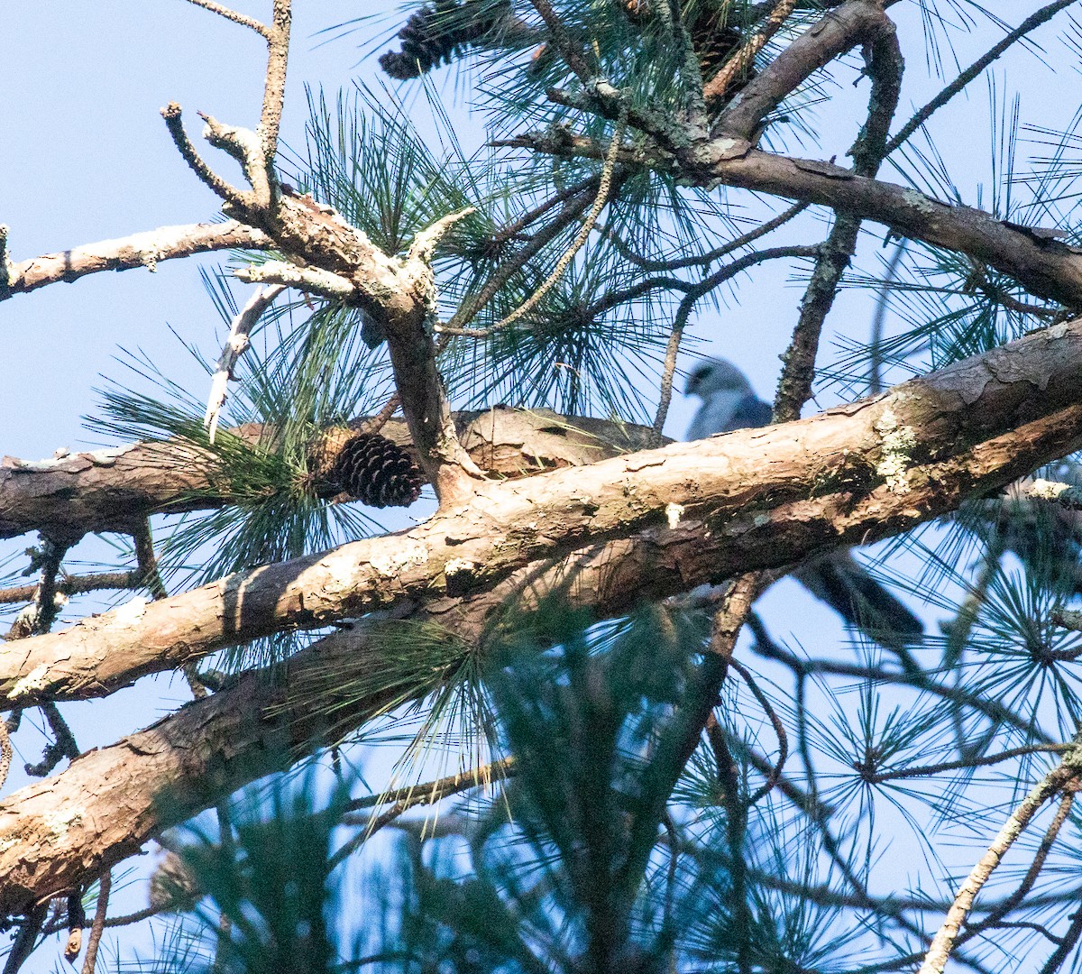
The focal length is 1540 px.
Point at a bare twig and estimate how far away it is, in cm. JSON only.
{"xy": [842, 228], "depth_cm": 135.3}
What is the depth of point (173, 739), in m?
1.24
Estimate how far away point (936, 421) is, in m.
1.13
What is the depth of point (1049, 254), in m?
1.20
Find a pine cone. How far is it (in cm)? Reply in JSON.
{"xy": [377, 472], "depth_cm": 134.5}
